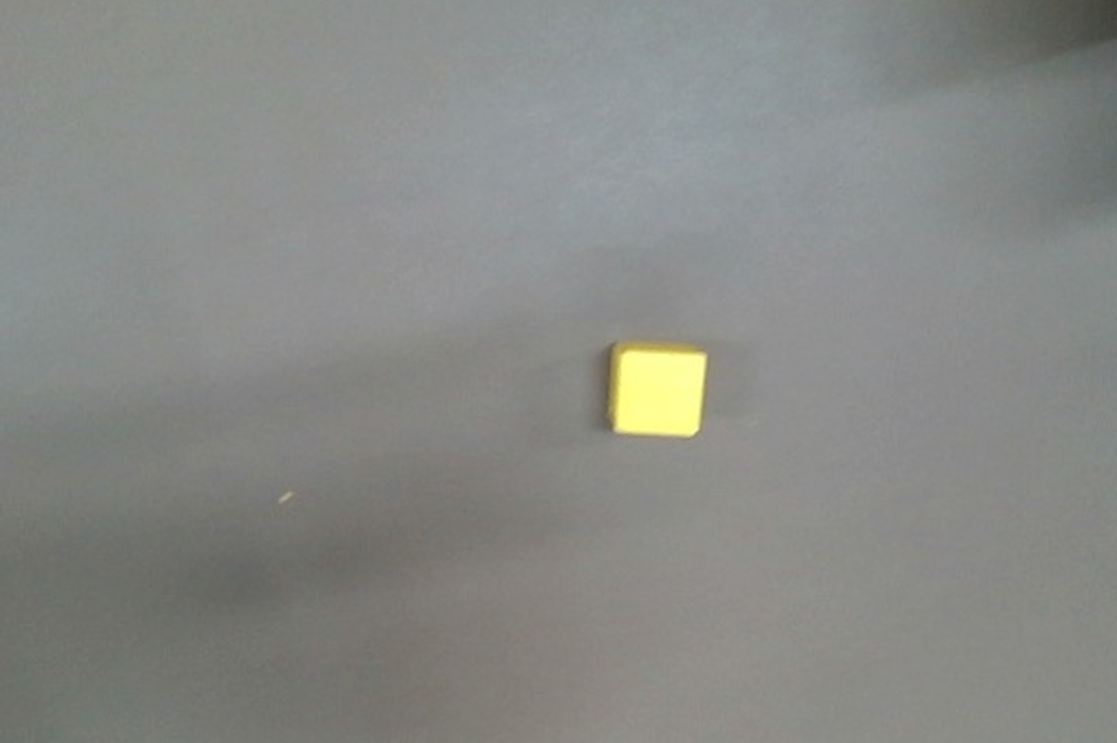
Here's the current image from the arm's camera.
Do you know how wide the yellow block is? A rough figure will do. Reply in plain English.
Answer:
I'd put it at 59 mm.
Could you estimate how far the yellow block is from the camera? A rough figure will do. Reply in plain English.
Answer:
509 mm from the camera.
